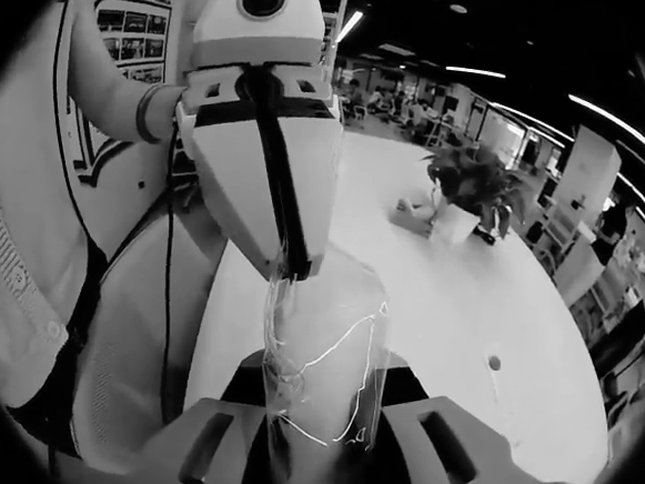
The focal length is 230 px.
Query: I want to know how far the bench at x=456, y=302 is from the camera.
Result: That's 0.491 metres.
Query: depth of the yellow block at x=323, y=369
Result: The yellow block at x=323, y=369 sits about 0.063 metres away.
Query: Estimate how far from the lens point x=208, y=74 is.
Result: Roughly 0.091 metres.
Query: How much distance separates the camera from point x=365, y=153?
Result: About 1.243 metres from the camera.
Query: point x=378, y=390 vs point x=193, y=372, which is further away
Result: Point x=193, y=372 lies farther out.
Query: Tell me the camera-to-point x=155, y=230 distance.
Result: Its depth is about 0.329 metres.
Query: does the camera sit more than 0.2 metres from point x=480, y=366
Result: Yes
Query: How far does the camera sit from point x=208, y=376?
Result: That's 0.296 metres.
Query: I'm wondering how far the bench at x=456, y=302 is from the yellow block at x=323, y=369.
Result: About 0.550 metres, straight-line.
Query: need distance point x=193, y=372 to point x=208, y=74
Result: My estimate is 0.391 metres.
